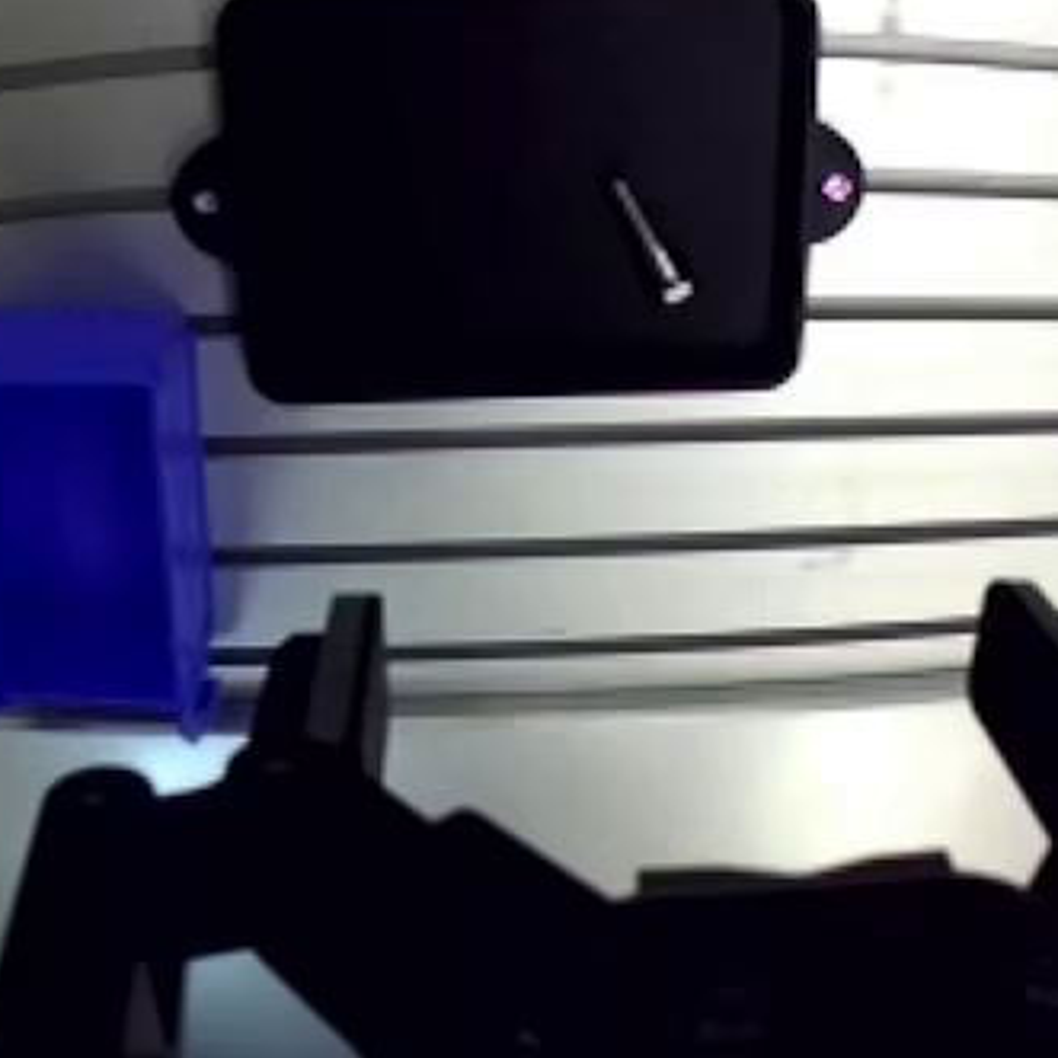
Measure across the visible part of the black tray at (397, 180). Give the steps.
Actual size ≈ 24.3 cm
Opposite edges: (170, 196), (860, 171)
Apparent size = √((860 − 170)² + (196 − 171)²) = 690 px
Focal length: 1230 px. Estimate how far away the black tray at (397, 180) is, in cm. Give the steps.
Distance = focal length × actual size / apparent size = 1230 × 24.3 / 690 = 43.3 cm
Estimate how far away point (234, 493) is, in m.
0.480
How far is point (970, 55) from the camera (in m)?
0.403
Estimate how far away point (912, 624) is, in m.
0.517
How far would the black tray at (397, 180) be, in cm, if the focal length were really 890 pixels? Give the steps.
Distance = focal length × actual size / apparent size = 890 × 24.3 / 690 = 31.3 cm
